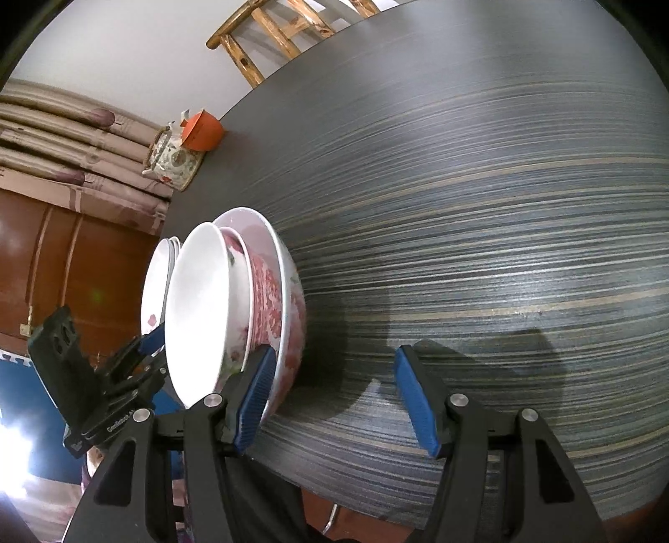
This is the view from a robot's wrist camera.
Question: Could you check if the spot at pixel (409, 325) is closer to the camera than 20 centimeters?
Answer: yes

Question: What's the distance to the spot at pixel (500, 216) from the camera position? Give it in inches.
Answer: 4.3 inches or so.

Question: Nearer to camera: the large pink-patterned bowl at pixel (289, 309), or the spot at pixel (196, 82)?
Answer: Pretty sure it's the large pink-patterned bowl at pixel (289, 309).

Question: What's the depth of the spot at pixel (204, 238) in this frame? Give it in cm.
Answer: Roughly 15.0 centimeters from the viewpoint.

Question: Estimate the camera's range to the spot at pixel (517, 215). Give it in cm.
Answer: The camera is 10.4 centimeters from the spot at pixel (517, 215).

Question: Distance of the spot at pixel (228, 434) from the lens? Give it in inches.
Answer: Around 2.4 inches.

